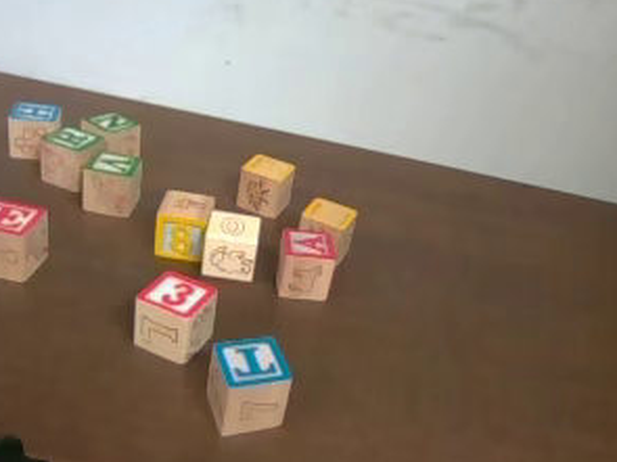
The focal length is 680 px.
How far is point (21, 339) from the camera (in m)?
0.330
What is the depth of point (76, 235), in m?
0.414
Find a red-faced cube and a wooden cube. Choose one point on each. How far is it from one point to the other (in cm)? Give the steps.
Red-faced cube: pixel (178, 302), depth ≈ 33.2 cm
Wooden cube: pixel (249, 387), depth ≈ 29.7 cm
Gap across the image ≈ 5.3 cm
Depth gap = 33.2 − 29.7 = 3.5 cm
Distance = √(gap across the image² + depth gap²) = √(5.3² + 3.5²) = 6.4 cm
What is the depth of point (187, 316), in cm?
32.5
